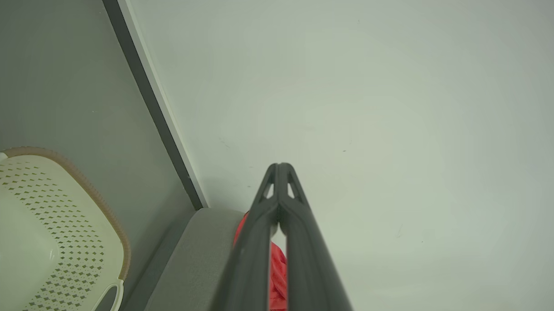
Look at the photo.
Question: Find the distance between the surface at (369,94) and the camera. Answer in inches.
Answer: 23.4

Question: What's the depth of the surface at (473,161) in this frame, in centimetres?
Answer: 62.0

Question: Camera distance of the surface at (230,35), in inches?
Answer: 21.0

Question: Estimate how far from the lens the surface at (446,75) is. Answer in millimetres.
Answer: 550

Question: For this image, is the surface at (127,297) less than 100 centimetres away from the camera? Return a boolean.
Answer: True

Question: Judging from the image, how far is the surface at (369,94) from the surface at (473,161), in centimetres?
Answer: 37.5

